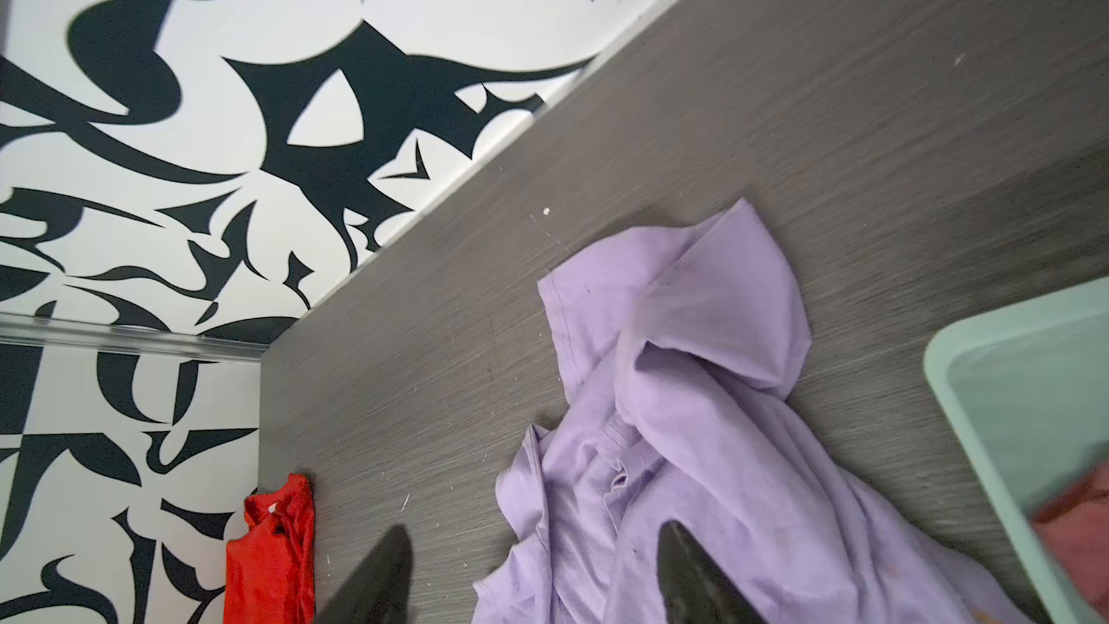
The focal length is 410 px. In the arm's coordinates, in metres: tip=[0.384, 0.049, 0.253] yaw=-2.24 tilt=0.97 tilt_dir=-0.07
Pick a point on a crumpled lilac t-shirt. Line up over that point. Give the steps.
Crumpled lilac t-shirt: at (705, 443)
Going straight down, the gripper lands at: (735, 476)
Offset right in the picture ~ -0.012 m
Offset up in the picture ~ 0.016 m
Picture right, in the arm's axes = (cos(yaw), sin(yaw)) = (cos(-2.24), sin(-2.24)) = (-0.620, -0.784)
Picture up, in the arm's axes = (-sin(yaw), cos(yaw)) = (0.784, -0.620)
Move = offset right * picture right + offset up * picture up = -0.012 * (-0.620, -0.784) + 0.016 * (0.784, -0.620) = (0.020, -0.001) m
Goal = tip + move = (0.384, 0.049) + (0.020, -0.001) = (0.404, 0.048) m
Distance to move = sqrt(0.020**2 + (-0.001)**2) = 0.02002 m
Lined up before the move (within 0.02 m)? 0.02002 >= 0.02, so no
